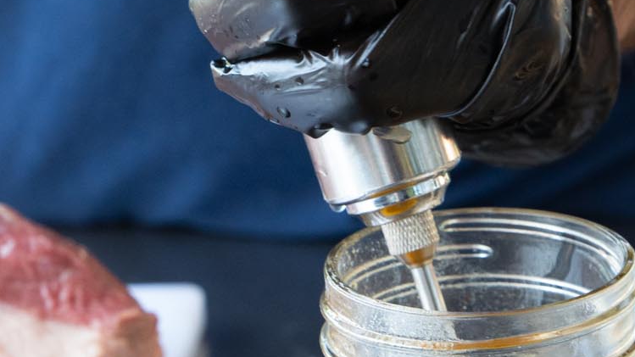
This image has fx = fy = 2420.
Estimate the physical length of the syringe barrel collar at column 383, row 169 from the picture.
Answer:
3.1 cm
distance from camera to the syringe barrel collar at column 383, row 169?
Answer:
51.8 cm
